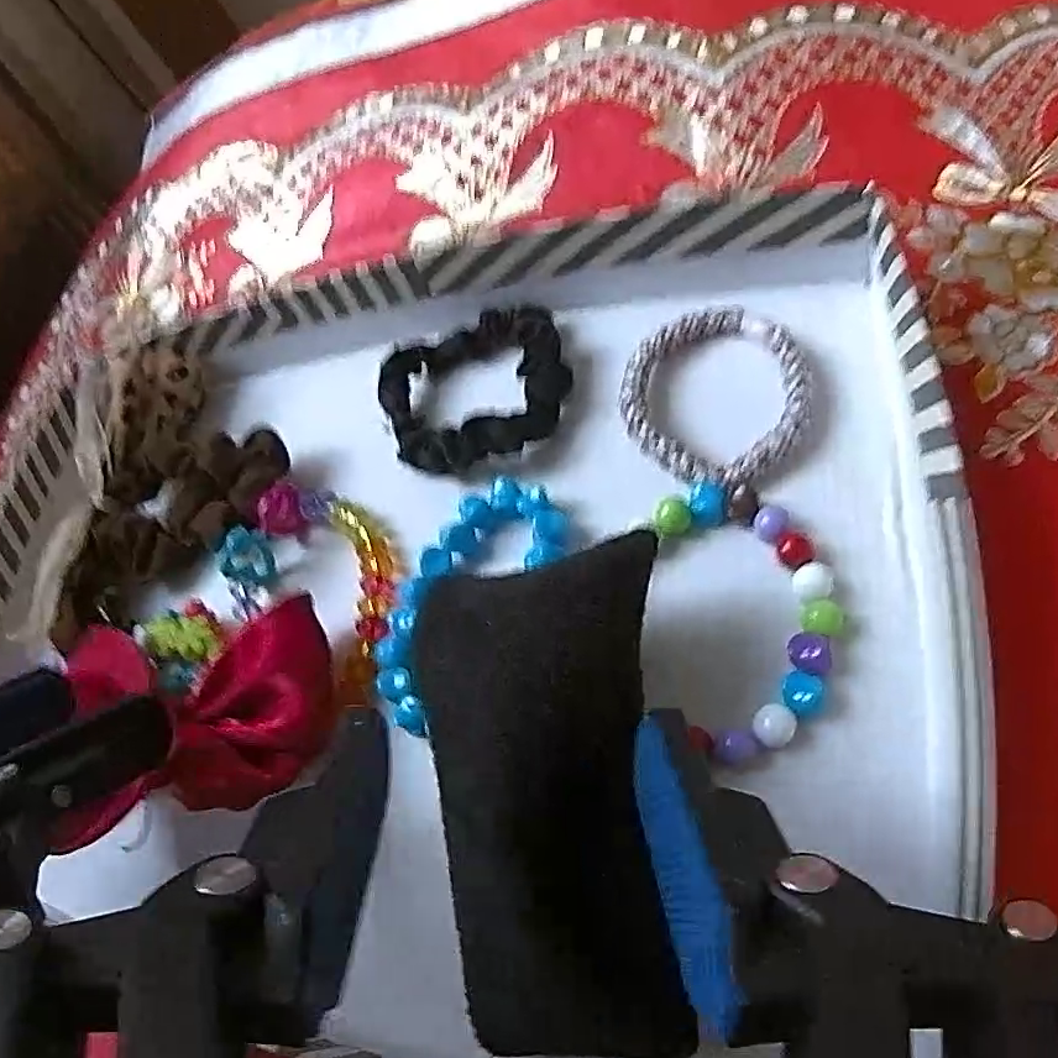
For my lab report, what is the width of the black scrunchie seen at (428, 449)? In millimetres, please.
About 57 millimetres across.
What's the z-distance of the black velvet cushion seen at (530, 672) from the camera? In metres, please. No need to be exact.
Depth: 0.15 metres.
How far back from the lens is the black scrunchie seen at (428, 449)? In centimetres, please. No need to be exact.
The camera is 23 centimetres from the black scrunchie seen at (428, 449).
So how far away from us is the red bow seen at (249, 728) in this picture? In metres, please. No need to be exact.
Close to 0.18 metres.
